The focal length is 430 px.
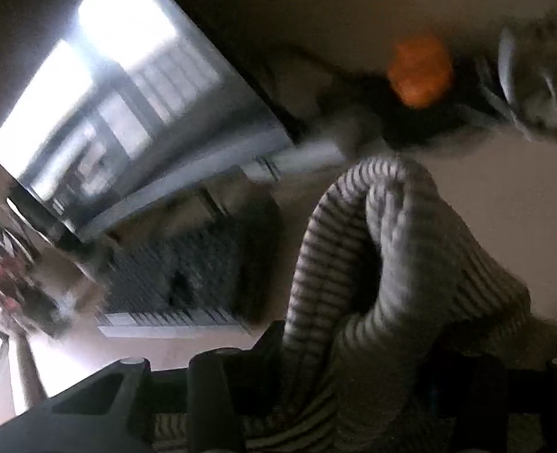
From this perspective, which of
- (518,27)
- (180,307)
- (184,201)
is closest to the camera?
(518,27)

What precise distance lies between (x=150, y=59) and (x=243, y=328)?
25.0 centimetres

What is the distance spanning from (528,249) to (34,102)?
0.56 meters

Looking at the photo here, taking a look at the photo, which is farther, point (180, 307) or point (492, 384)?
point (180, 307)

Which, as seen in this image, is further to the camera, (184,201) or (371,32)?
(184,201)

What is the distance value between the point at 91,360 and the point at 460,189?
2.201ft

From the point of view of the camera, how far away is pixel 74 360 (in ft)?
2.57

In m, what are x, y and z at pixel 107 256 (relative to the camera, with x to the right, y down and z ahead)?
(-0.358, 0.061, 0.859)

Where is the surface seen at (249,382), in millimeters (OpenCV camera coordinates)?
(-8, 37, 99)

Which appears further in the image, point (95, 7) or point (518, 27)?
point (95, 7)

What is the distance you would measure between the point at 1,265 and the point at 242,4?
90.4 cm

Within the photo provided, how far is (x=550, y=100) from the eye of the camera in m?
0.27

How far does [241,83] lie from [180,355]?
308 mm

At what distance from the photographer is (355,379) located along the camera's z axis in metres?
0.10

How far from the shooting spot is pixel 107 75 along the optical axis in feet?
1.23

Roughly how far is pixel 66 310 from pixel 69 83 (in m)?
0.74

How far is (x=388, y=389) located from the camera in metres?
0.10

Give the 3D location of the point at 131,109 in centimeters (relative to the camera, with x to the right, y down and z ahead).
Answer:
(-14.8, -11.4, 40.2)

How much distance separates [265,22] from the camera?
0.41m

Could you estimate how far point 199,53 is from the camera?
0.30m

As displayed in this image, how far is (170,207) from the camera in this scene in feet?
2.33

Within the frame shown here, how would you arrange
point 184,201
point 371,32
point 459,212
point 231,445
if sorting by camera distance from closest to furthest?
point 231,445, point 459,212, point 371,32, point 184,201

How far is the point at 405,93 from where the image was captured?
0.34 metres
